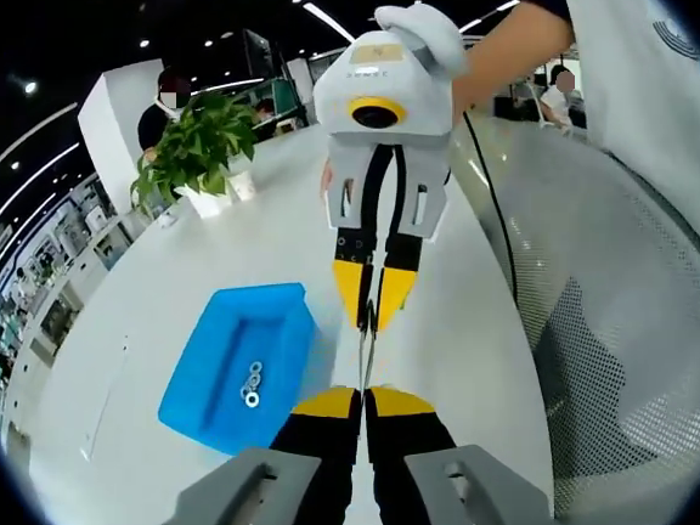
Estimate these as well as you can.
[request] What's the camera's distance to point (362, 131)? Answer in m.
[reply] 0.133
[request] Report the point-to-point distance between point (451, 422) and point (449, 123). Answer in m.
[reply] 0.202
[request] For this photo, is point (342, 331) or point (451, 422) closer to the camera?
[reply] point (451, 422)
